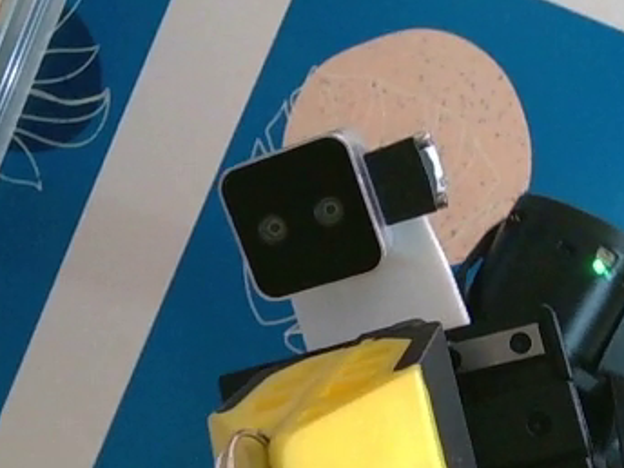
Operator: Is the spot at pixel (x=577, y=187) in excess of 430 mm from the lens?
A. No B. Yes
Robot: B
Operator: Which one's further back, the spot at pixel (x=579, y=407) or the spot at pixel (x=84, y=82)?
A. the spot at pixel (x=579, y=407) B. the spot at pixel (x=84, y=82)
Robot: B
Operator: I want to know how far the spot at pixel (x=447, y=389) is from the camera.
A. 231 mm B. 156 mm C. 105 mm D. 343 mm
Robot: B
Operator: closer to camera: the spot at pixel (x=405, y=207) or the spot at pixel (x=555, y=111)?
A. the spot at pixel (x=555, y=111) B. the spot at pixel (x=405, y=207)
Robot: B
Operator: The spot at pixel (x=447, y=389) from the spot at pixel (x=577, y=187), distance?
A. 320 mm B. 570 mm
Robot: B
